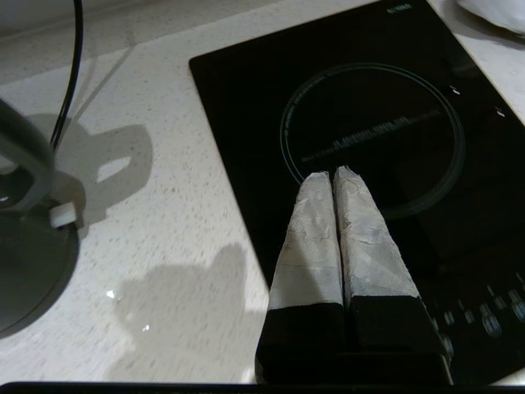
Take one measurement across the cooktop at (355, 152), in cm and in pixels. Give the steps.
Real span ≈ 44.2 cm
Endpoints: (264, 36), (523, 367)
Apparent span = √((523 - 264)² + (367 - 36)²) = 420 px
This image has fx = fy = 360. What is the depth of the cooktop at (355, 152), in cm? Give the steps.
Distance from the camera = focal length · real span / apparent span = 360 · 44.2 / 420 = 37.9 cm
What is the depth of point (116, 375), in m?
0.305
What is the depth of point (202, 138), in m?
0.396
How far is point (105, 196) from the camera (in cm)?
37.4
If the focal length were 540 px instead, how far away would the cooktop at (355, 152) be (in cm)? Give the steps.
Distance from the camera = focal length · real span / apparent span = 540 · 44.2 / 420 = 56.8 cm
